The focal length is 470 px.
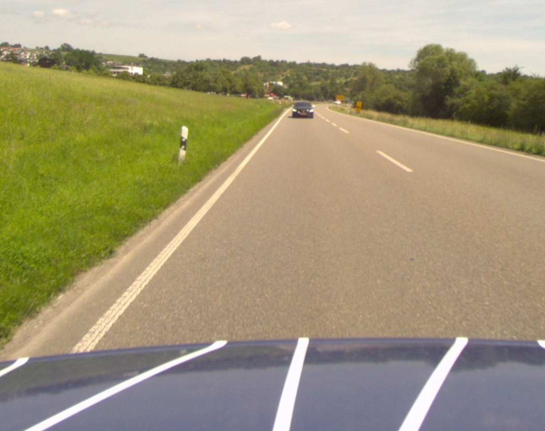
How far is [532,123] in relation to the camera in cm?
5470

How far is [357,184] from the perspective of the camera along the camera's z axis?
912 cm

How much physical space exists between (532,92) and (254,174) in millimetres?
57485

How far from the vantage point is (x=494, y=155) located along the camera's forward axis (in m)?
13.0

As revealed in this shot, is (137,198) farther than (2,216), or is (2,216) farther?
(137,198)

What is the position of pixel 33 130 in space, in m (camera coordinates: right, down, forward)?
(-6.16, -2.24, 12.40)

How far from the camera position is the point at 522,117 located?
180ft

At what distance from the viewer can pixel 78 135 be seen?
12736 mm

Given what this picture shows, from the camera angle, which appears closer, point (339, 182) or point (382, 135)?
point (339, 182)

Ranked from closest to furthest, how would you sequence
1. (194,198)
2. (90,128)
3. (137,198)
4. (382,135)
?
(137,198) → (194,198) → (90,128) → (382,135)

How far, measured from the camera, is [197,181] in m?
9.19

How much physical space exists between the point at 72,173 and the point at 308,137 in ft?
39.9

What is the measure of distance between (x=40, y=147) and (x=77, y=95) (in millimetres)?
9905

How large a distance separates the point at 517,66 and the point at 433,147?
60.9 meters

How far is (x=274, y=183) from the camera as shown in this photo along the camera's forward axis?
9.34 m

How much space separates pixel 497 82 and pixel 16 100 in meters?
66.6

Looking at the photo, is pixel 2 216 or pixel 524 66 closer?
pixel 2 216

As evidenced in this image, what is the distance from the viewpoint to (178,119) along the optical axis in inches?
847

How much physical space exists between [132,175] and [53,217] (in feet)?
10.7

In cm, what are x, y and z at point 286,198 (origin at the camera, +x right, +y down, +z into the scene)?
(25, -30, 799)

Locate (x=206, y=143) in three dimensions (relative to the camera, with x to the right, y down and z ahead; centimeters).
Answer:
(-218, -242, 1576)

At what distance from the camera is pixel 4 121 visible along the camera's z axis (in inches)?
475

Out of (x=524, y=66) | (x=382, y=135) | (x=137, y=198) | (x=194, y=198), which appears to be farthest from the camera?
(x=524, y=66)
